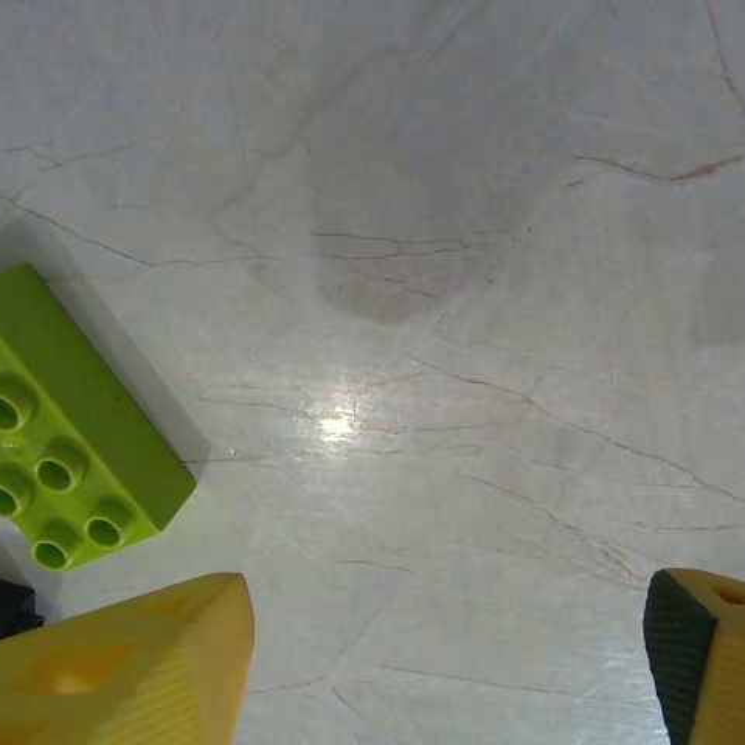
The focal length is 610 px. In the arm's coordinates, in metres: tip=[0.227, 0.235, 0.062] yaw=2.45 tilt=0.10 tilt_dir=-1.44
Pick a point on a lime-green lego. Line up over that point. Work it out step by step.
Lime-green lego: at (65, 458)
Going straight down, the gripper lands at: (464, 443)
Error right in the image ≈ -0.081 m
Error up in the image ≈ 0.006 m, ignoring height (the point only appears below the landing spot because of the viewpoint)
Image right, in the arm's axes = (cos(yaw), sin(yaw)) = (cos(2.45), sin(2.45)) = (-0.770, 0.638)
Image up, in the arm's axes = (-sin(yaw), cos(yaw)) = (-0.638, -0.770)
Move = error right * image right + error up * image up = -0.081 * (-0.770, 0.638) + 0.006 * (-0.638, -0.770) = (0.059, -0.056) m
Target = tip + move = (0.227, 0.235) + (0.059, -0.056) = (0.286, 0.179) m
Distance to move = sqrt(0.059^2 + (-0.056)^2) = 0.081 m
Lined up before moving (within 0.02 m)? 0.081 >= 0.02, so no
